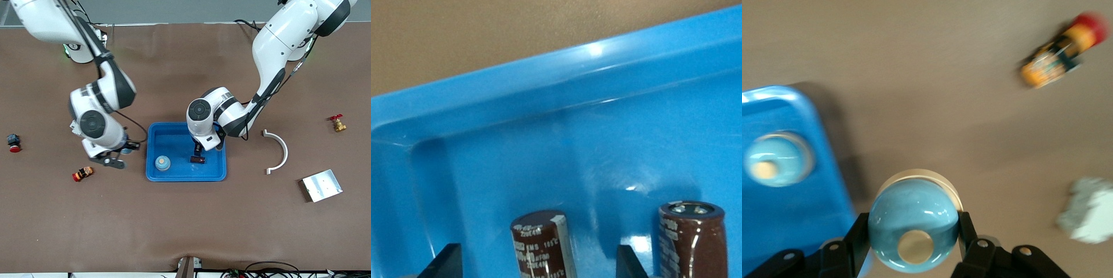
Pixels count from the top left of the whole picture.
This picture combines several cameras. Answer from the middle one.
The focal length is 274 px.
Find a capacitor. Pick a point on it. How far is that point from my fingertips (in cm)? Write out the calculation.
Where the fingertips would meet: at (539, 260), depth ≈ 16.4 cm
Capacitor: at (543, 263), depth ≈ 12.9 cm
Ahead = object depth − fingertip depth = 12.9 − 16.4 = -3.5 cm
Right of the fingertips ≈ 0.4 cm
Down from the fingertips ≈ -1.2 cm
Total distance = √(ahead² + right² + down²) = √((-3.5)² + 0.4² + (-1.2)²) = 3.7 cm
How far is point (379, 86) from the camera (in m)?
0.159
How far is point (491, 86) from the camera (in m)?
0.122
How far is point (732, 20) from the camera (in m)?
0.112
